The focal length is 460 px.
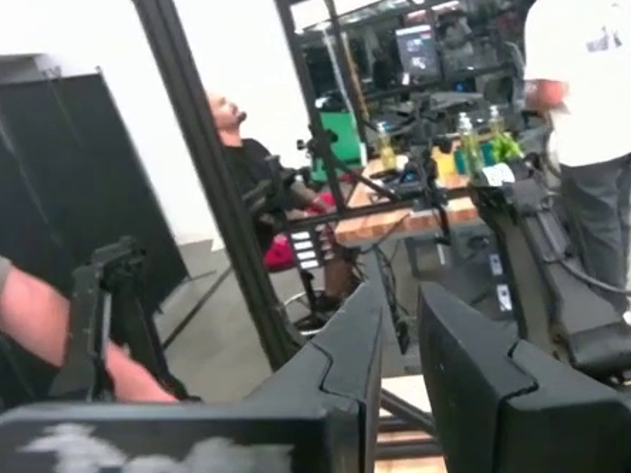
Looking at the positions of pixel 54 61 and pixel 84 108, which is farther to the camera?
pixel 54 61

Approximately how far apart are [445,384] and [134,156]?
3.786 m

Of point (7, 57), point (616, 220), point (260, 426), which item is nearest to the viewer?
point (260, 426)

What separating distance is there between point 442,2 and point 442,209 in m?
3.375

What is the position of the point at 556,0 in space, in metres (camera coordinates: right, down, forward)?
(0.741, -0.728, 1.332)

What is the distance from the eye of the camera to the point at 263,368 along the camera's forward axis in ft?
8.481

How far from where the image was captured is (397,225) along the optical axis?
1651 millimetres

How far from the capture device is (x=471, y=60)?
4049 mm

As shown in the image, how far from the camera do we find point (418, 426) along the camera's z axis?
2.232ft

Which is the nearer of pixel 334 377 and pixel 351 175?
pixel 334 377

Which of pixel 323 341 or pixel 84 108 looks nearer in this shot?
pixel 323 341

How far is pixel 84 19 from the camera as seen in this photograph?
3506 mm

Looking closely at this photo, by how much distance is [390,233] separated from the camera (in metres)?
1.673

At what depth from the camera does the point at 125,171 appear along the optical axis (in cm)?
344.7

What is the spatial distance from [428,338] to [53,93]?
3.426 m

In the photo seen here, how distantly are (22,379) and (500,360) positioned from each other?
2.968 m

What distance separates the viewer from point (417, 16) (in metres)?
4.122

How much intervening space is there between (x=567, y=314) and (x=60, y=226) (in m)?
2.945

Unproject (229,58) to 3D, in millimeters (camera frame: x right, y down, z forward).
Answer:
(-674, -1416, 3738)

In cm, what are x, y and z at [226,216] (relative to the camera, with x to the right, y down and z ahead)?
(-11.2, -2.6, 61.0)

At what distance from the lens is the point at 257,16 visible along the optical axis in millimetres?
3684

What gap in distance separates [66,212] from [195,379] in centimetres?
124.9

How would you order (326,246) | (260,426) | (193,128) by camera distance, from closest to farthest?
1. (260,426)
2. (193,128)
3. (326,246)
